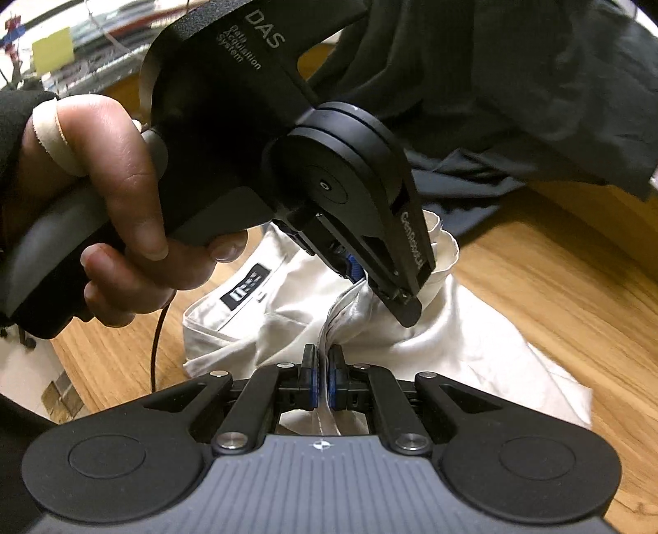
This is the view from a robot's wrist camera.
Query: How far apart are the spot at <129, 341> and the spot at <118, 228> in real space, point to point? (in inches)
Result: 8.8 inches
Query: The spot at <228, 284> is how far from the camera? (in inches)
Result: 11.9 inches
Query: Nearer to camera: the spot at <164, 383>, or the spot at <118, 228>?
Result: The spot at <118, 228>
